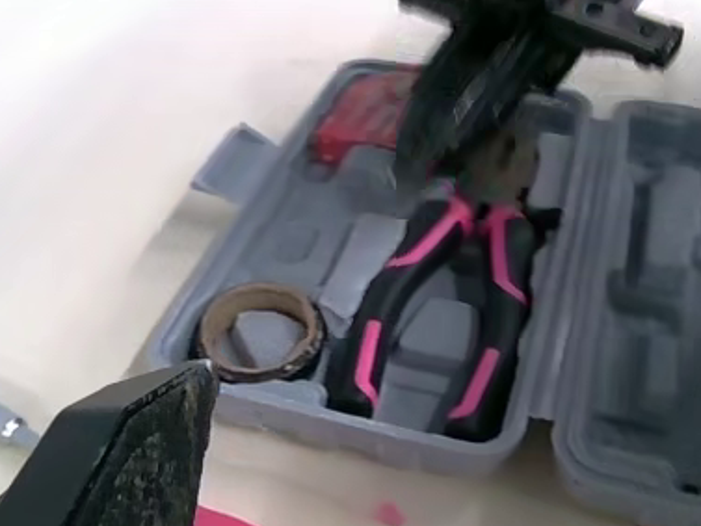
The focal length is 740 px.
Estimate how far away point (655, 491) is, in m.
0.19
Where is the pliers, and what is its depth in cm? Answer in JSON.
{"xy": [484, 201], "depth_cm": 27.4}
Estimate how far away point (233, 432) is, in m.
0.22
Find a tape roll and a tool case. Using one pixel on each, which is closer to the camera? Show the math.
Tape roll: pixel (250, 298), depth ~ 24.4 cm
Tool case: pixel (662, 188), depth ~ 28.0 cm
Depths: 24.4 < 28.0
Closer to the camera: tape roll
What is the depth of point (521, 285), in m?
0.25
